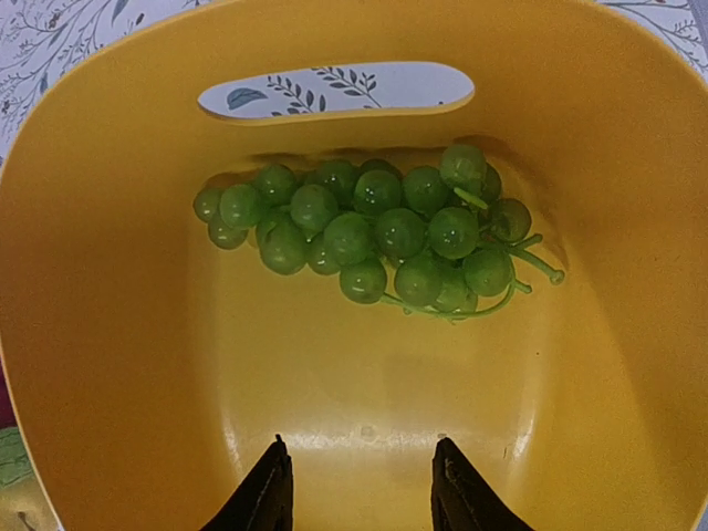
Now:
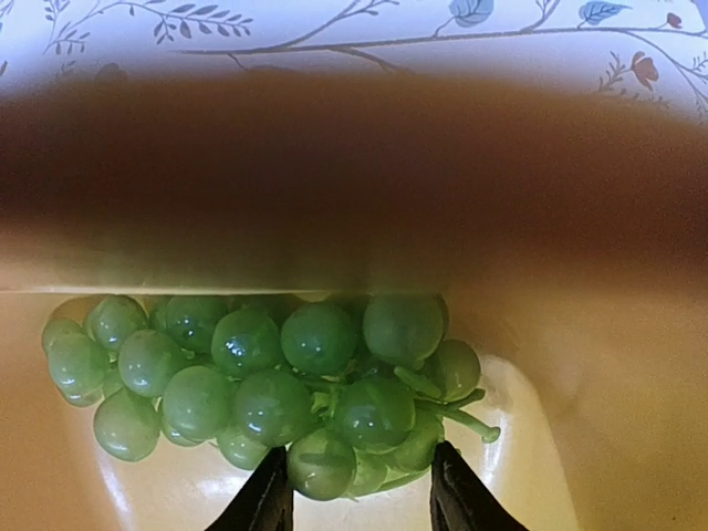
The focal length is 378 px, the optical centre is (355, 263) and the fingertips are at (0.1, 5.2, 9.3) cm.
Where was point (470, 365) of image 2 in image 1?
[524, 216]
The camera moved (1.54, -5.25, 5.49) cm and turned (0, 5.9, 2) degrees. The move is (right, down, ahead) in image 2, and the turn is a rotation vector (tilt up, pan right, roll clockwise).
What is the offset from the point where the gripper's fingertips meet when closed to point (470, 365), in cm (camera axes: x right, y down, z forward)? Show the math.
Same point in image 1: (524, 216)
Lens distortion: small
Without the rotation = (524, 216) rotated by (0, -5.9, -2) degrees = (478, 213)
Disparity in y = 213 - 365 = -152 px
Pixels from centre = 213 - 263 = -50 px
Depth = (focal length * move down - pixels from centre * move ahead) / disparity = (378 * (-5.25) - (-50) * 5.49) / (-152) = (-1984.5 - (-274.5)) / (-152) = -1710 / (-152) = 11.2 cm
Right of the camera: about 3.6 cm
Down from the camera: about 3.2 cm
Offset = (right, down, depth) - fingertips = (3.6, 3.2, 11.2) - (0.1, 5.2, 9.3) = (3.5, -2.0, 1.9) cm
Is that point where the fingertips would close? no
